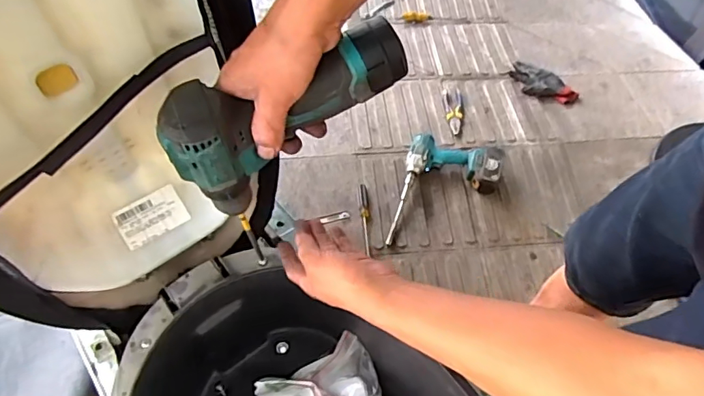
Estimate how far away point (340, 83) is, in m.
0.39
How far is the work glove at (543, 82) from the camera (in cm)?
158.9
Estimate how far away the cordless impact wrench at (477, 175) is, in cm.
132.9
